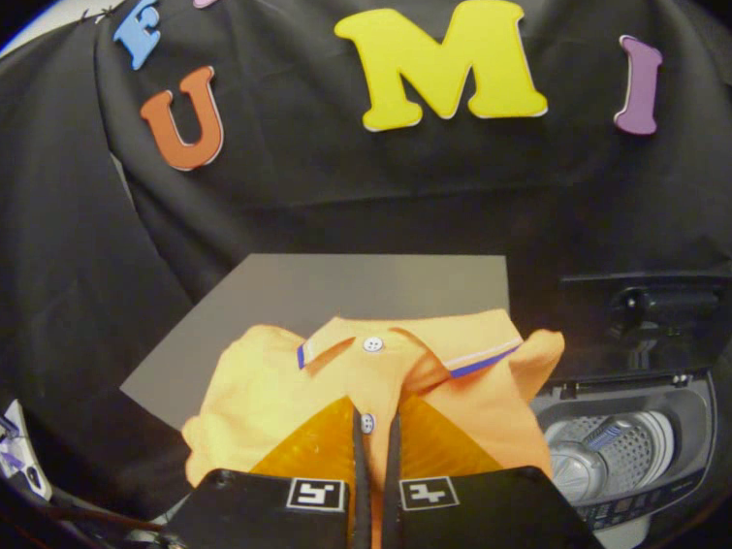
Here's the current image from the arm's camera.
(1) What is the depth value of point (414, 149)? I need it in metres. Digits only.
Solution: 0.589
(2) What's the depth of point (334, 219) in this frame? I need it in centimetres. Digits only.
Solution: 75.2
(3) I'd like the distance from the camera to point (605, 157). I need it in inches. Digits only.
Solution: 18.5
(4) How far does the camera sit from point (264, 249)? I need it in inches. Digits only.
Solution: 34.6
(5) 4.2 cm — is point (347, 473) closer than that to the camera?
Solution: no
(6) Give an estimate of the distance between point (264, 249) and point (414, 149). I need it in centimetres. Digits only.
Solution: 53.4
